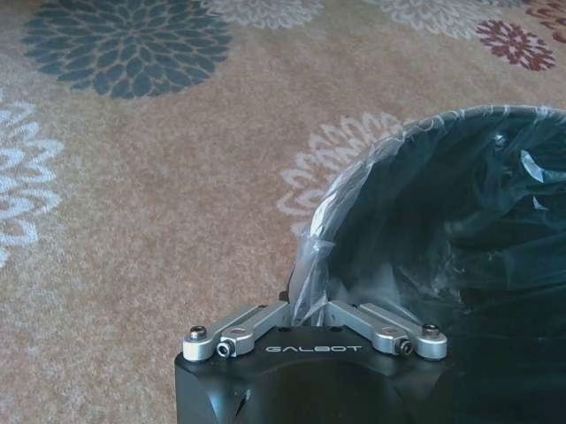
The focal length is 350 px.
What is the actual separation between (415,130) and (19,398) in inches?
17.31

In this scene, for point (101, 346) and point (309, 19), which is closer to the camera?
point (101, 346)

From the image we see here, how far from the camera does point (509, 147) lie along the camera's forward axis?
7.86 inches

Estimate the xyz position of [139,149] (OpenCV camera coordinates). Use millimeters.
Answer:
(-223, -103, 534)

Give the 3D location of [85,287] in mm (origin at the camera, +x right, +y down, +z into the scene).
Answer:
(-239, 85, 416)

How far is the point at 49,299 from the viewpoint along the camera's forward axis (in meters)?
0.402

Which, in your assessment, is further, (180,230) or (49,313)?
(180,230)

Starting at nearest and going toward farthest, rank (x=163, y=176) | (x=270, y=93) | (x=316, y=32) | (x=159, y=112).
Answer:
(x=163, y=176), (x=159, y=112), (x=270, y=93), (x=316, y=32)

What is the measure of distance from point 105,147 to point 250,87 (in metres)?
0.278

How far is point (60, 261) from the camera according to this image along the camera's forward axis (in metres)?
0.427

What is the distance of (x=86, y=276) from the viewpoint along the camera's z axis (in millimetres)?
423

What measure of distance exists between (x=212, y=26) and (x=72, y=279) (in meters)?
0.583

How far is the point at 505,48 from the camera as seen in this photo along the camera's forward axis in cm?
88.3

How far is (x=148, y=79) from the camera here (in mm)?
616

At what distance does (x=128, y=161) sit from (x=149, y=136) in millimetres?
57

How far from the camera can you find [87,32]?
659 mm

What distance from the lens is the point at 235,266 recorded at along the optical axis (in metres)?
0.459

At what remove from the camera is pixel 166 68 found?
641mm

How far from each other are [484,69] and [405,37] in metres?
0.199

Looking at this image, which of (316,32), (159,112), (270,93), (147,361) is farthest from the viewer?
(316,32)

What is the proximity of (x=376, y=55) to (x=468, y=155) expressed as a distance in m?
0.665

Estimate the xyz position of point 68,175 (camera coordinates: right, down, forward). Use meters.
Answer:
(-0.307, -0.059, 0.491)

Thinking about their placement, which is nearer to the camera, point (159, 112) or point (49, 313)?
point (49, 313)
